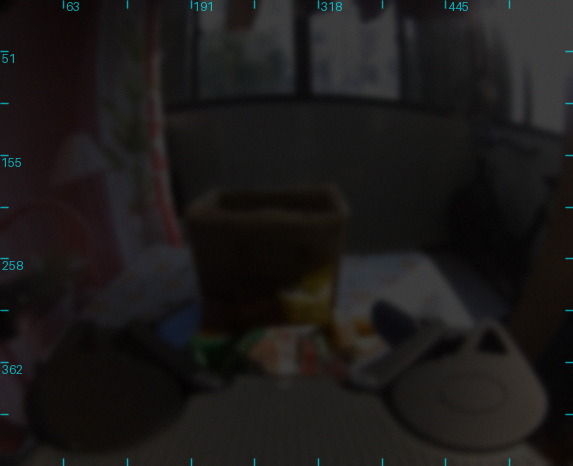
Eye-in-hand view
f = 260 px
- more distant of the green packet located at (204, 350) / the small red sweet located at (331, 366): The small red sweet.
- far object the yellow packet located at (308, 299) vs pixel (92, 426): The yellow packet located at (308, 299).
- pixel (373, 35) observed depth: 143.3 cm.
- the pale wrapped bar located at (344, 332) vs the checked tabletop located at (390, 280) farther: The checked tabletop.
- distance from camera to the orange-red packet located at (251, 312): 45.5 cm.
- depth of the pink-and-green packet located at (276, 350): 33.6 cm.
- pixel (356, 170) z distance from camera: 170.8 cm.
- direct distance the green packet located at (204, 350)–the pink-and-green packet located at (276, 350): 10.6 cm.
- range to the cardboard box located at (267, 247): 49.0 cm.
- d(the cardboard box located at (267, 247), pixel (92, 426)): 45.9 cm.
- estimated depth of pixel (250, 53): 149.3 cm.
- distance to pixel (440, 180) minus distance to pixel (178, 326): 162.4 cm.
